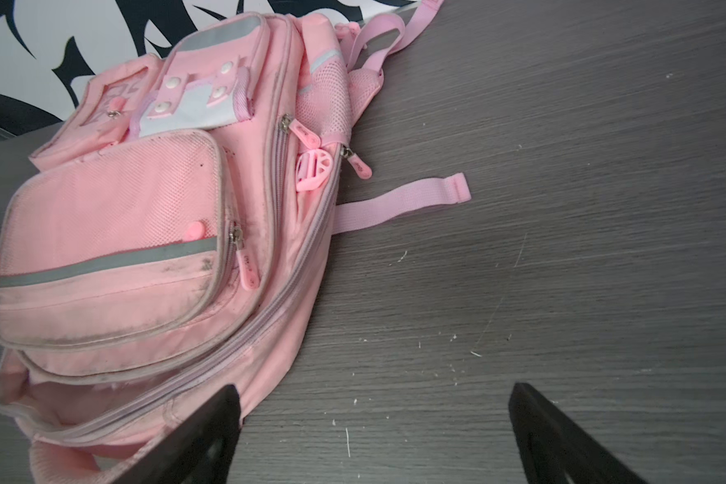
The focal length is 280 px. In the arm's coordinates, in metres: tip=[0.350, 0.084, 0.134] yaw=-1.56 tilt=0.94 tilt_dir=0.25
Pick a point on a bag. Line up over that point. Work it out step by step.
Bag: pixel (128, 225)
Spot straight below the gripper: (427, 384)
Gap right in the picture ≈ -0.212 m
Gap up in the picture ≈ 0.107 m
Picture right, in the arm's axes = (cos(yaw), sin(yaw)) = (cos(-1.56), sin(-1.56)) = (0.011, -1.000)
Picture up, in the arm's axes = (-sin(yaw), cos(yaw)) = (1.000, 0.011)
Move = gap right × picture right + gap up × picture up = -0.212 × (0.011, -1.000) + 0.107 × (1.000, 0.011) = (0.105, 0.213) m
Goal = tip + move = (0.350, 0.084) + (0.105, 0.213) = (0.455, 0.297) m
Distance to move = √(0.105² + 0.213²) = 0.237 m
Lined up before moving (within 0.02 m)? 0.237 ≥ 0.02, so no
